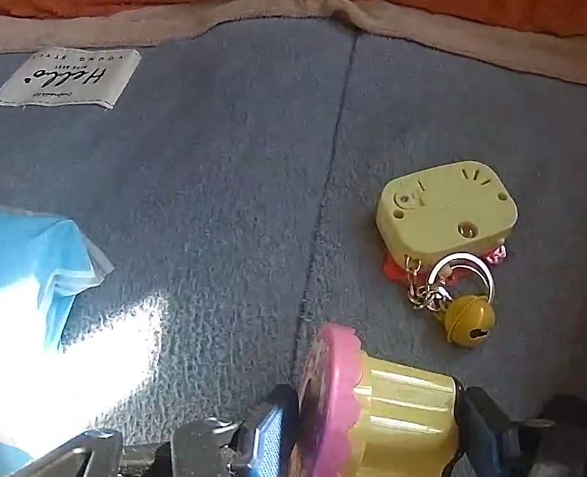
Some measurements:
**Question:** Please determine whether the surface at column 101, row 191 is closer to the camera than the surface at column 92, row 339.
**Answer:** No

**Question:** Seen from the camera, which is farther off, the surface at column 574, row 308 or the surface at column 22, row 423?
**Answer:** surface at column 574, row 308

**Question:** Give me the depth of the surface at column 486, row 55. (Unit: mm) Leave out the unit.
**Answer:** 316

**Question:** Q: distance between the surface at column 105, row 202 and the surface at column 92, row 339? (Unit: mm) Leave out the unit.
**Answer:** 71

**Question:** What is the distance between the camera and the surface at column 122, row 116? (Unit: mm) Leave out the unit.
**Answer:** 279

